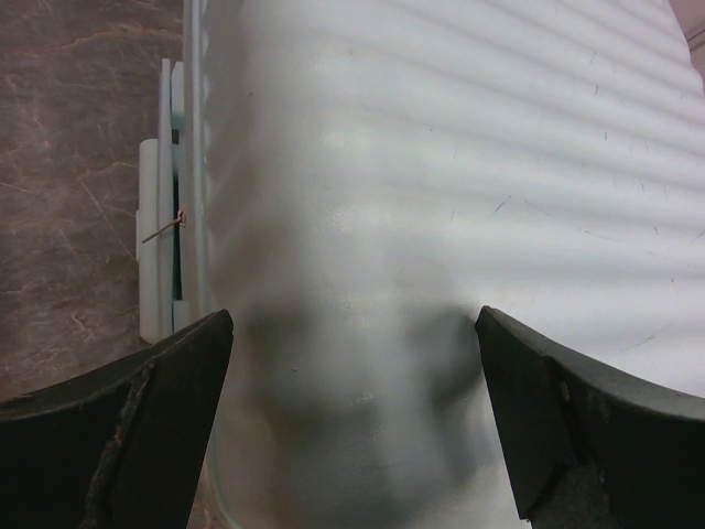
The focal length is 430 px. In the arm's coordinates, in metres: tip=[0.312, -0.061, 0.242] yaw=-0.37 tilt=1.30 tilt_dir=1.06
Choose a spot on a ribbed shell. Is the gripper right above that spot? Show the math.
Ribbed shell: at (441, 165)
Where the gripper would land: (353, 319)
Gap right in the image ~ 0.040 m
Gap up in the image ~ 0.073 m
Image right, in the arm's axes = (cos(yaw), sin(yaw)) = (cos(-0.37), sin(-0.37)) = (0.932, -0.362)
Image up, in the arm's axes = (-sin(yaw), cos(yaw)) = (0.362, 0.932)
Move = gap right * image right + gap up * image up = 0.040 * (0.932, -0.362) + 0.073 * (0.362, 0.932) = (0.064, 0.054) m
Target = tip + move = (0.312, -0.061) + (0.064, 0.054) = (0.376, -0.007) m
Distance to move = sqrt(0.064**2 + 0.054**2) = 0.084 m
Lined up (within 0.02 m)? 0.084 >= 0.02, so no
